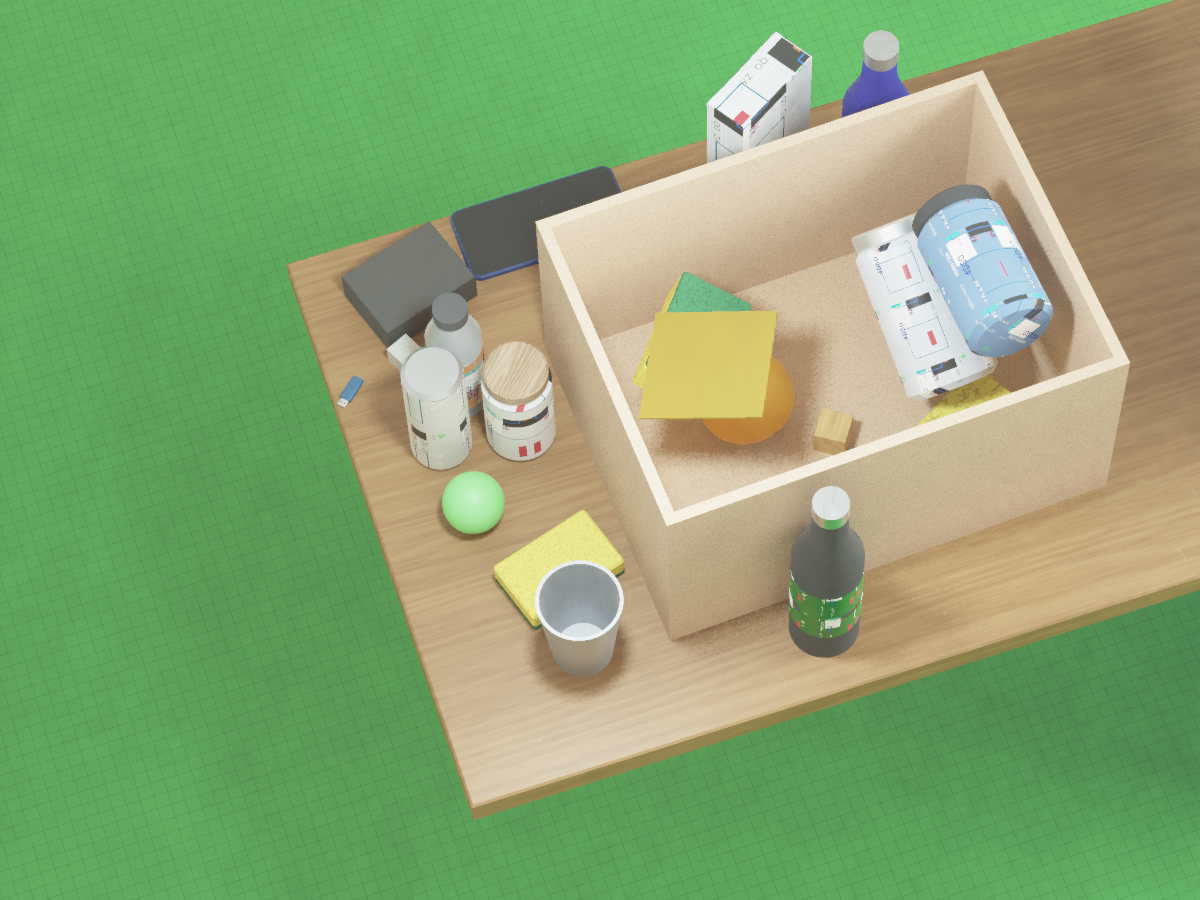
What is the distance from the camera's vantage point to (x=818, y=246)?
11.348ft

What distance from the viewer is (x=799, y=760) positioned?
420.5cm

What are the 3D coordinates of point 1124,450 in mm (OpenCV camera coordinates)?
(450, 0, 3399)

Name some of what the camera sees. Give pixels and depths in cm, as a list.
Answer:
- phone (512, 219): 351.1 cm

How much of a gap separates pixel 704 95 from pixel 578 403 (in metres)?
1.27

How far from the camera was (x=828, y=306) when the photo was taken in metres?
3.47

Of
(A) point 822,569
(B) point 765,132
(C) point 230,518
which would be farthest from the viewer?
(C) point 230,518

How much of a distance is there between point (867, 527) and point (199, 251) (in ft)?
4.72

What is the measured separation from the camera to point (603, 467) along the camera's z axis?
336.2 centimetres

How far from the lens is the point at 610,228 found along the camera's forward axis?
329.8 cm

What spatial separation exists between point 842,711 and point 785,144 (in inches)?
42.71

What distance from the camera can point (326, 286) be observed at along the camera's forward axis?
11.463ft

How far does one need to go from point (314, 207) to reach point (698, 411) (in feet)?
4.49

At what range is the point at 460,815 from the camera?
13.736 feet

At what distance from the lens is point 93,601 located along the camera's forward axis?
14.149ft

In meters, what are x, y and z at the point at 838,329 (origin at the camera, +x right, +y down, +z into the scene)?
(0.208, -0.105, 3.457)

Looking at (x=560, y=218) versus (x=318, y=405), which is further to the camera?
(x=318, y=405)

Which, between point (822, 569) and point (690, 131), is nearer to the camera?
point (822, 569)
